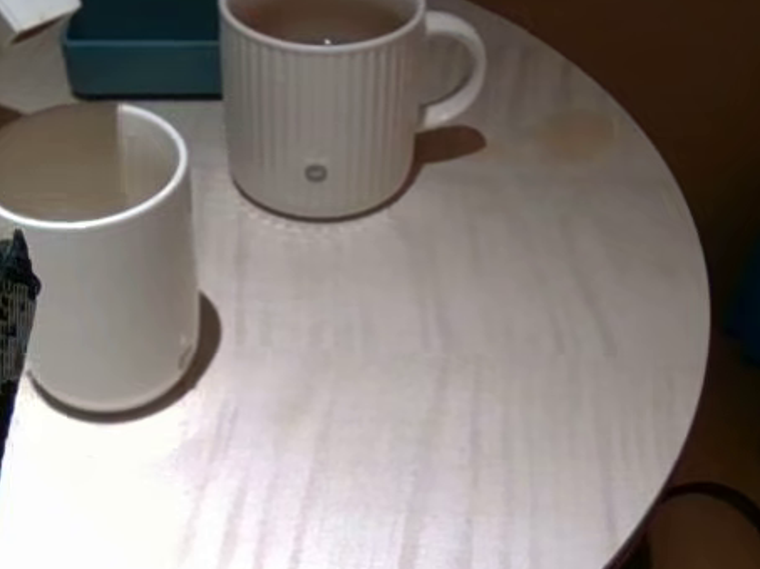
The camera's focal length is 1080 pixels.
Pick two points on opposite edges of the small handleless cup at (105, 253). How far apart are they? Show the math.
Real span ≈ 11.9 cm
Edges: (60, 106), (151, 404)
Span in pixels = √((151 − 60)² + (404 − 106)²) = 312 px
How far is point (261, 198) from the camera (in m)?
0.53
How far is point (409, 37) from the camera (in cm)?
48.4
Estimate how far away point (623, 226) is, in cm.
51.4
